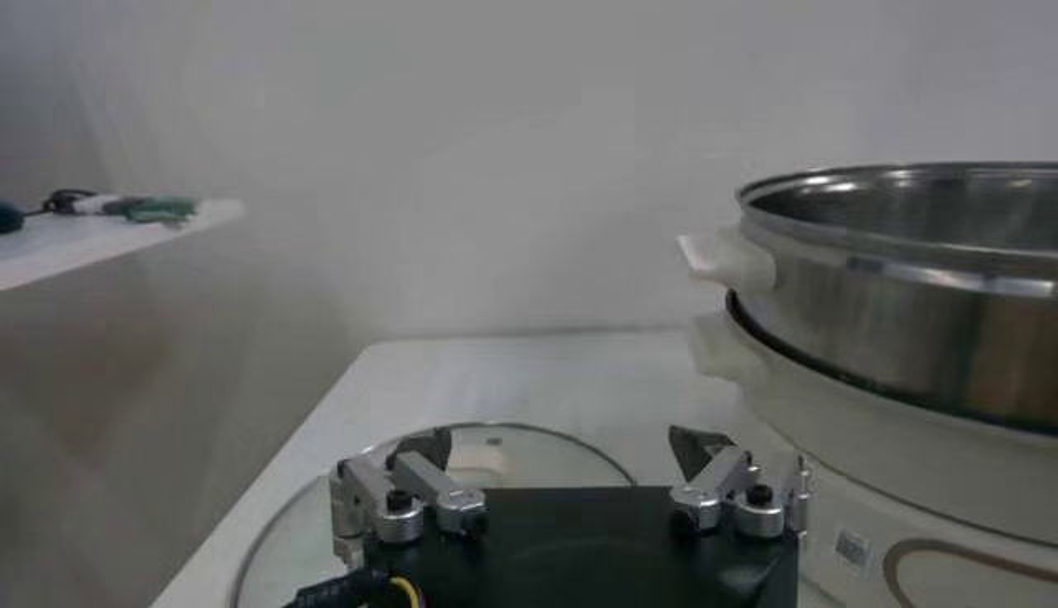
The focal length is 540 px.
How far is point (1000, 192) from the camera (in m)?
0.406
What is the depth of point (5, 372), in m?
0.786
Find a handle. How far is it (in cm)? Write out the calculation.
Pixel: (729, 263)
Opposite edges: (686, 259), (772, 259)
Size in pixels = 772 - 686 = 86 px
Actual size ≈ 4.7 cm
Depth = focal length × actual size / size in pixels = 540 × 4.7 / 86 = 29.5 cm
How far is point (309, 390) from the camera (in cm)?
77.7
